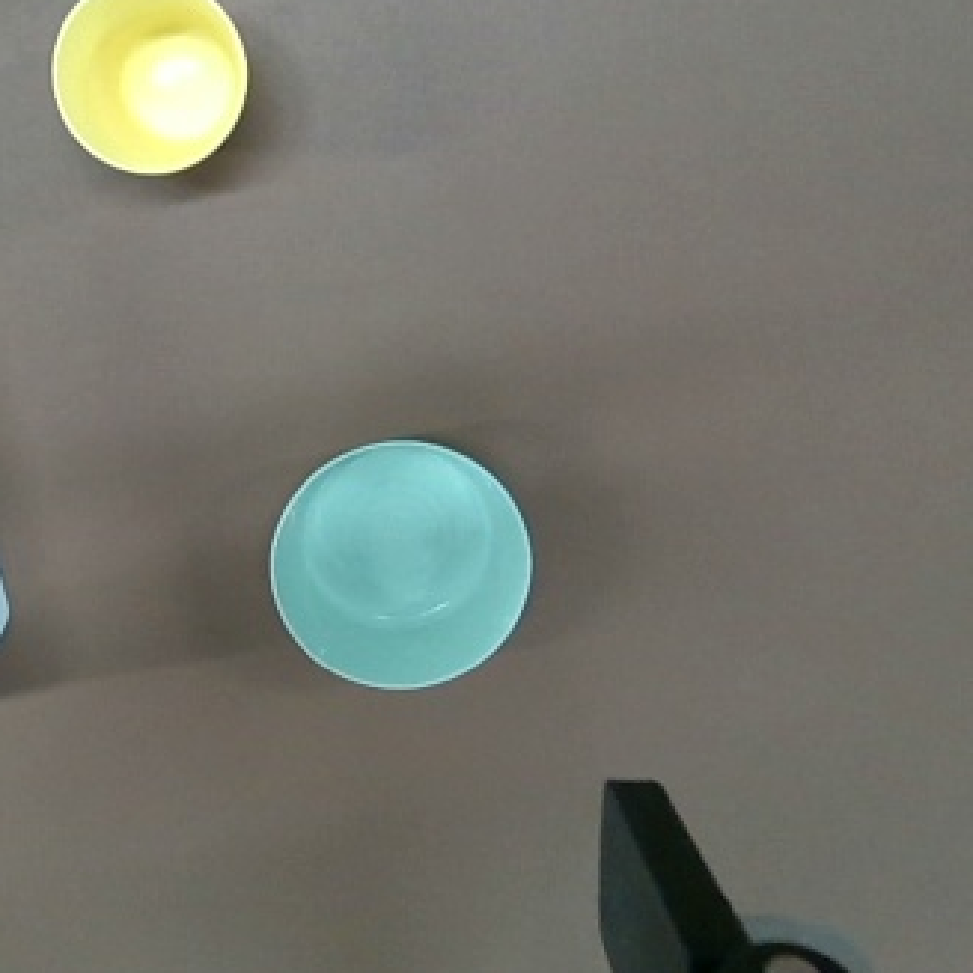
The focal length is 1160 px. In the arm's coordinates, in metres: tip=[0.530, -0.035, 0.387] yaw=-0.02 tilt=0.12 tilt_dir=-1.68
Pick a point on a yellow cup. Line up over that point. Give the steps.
Yellow cup: pixel (147, 52)
Going straight down, the gripper lands at: (327, 316)
Error right in the image ≈ -0.080 m
Error up in the image ≈ 0.124 m
Image right, in the arm's axes = (cos(yaw), sin(yaw)) = (cos(-0.02), sin(-0.02)) = (1.000, -0.020)
Image up, in the arm's axes = (-sin(yaw), cos(yaw)) = (0.020, 1.000)
Move = error right × image right + error up × image up = -0.080 × (1.000, -0.020) + 0.124 × (0.020, 1.000) = (-0.078, 0.126) m
Target = tip + move = (0.530, -0.035) + (-0.078, 0.126) = (0.452, 0.091) m
Distance to move = √((-0.078)² + 0.126²) = 0.148 m
Already lined up (within 0.02 m)? 0.148 ≥ 0.02, so no
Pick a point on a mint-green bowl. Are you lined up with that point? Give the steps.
Mint-green bowl: pixel (400, 548)
Going straight down, the gripper lands at: (327, 316)
Error right in the image ≈ 0.034 m
Error up in the image ≈ -0.118 m
Image right, in the arm's axes = (cos(yaw), sin(yaw)) = (cos(-0.02), sin(-0.02)) = (1.000, -0.020)
Image up, in the arm's axes = (-sin(yaw), cos(yaw)) = (0.020, 1.000)
Move = error right × image right + error up × image up = 0.034 × (1.000, -0.020) + (-0.118) × (0.020, 1.000) = (0.032, -0.119) m
Target = tip + move = (0.530, -0.035) + (0.032, -0.119) = (0.562, -0.154) m
Distance to move = √(0.032² + (-0.119)²) = 0.123 m
Lined up (within 0.02 m)? 0.123 ≥ 0.02, so no
